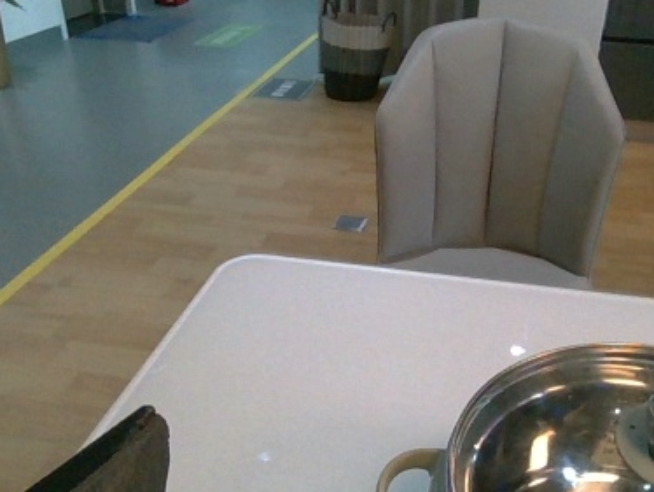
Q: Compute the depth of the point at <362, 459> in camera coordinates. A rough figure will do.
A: Around 57 cm.
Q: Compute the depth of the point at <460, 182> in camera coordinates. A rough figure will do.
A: Around 146 cm.
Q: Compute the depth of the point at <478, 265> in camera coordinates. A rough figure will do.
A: Around 144 cm.
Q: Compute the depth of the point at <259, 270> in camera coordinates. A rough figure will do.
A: Around 85 cm.
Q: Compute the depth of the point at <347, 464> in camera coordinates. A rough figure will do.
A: Around 57 cm.
